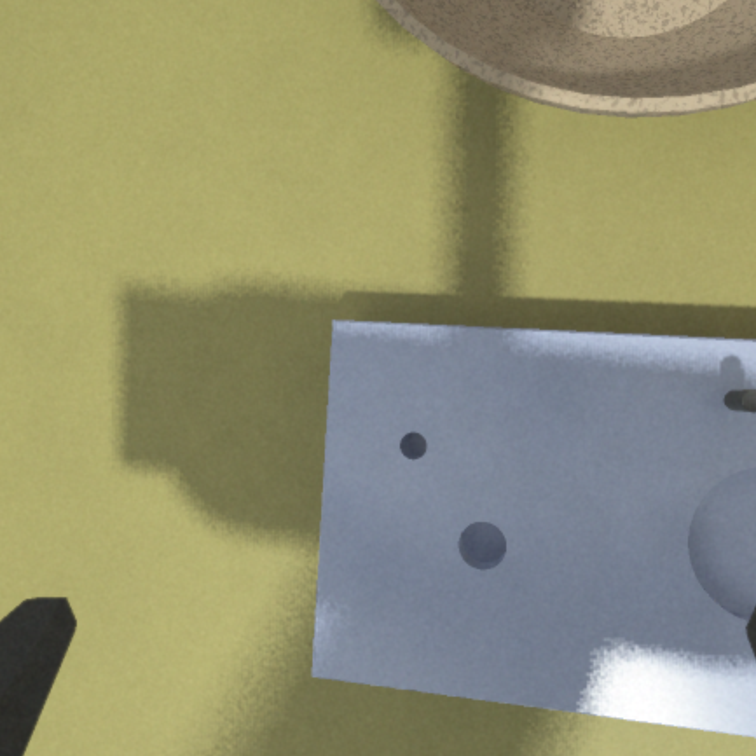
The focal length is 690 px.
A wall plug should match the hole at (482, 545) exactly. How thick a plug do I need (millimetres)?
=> 11 mm.
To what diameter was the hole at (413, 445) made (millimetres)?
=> 6 mm.
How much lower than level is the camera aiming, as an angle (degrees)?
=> 76 degrees.
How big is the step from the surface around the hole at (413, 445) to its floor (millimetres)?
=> 9 mm.
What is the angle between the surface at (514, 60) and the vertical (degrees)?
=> 37 degrees.
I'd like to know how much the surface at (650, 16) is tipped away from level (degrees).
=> 0 degrees.
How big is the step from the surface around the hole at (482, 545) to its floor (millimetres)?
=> 7 mm.
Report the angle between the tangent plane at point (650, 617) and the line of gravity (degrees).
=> 90 degrees.
